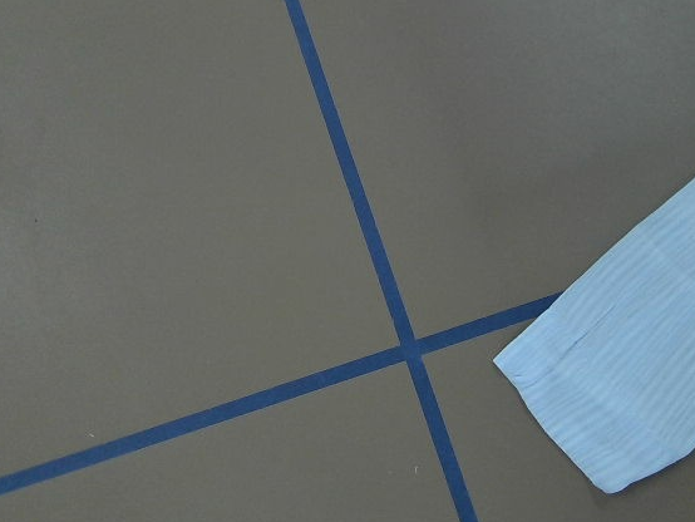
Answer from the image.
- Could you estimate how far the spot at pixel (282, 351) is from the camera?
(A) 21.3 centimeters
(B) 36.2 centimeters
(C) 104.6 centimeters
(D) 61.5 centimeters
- (B)
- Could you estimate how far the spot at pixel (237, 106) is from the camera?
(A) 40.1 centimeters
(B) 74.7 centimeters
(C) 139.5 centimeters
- (A)
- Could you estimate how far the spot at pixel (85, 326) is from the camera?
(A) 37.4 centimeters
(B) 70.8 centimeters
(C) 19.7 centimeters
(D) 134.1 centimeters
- (A)
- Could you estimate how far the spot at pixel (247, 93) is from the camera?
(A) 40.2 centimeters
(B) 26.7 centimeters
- (A)
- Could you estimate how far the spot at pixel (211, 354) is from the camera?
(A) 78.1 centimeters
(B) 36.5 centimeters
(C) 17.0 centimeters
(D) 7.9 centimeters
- (B)
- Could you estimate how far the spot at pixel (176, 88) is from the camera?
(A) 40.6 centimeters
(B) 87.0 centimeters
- (A)
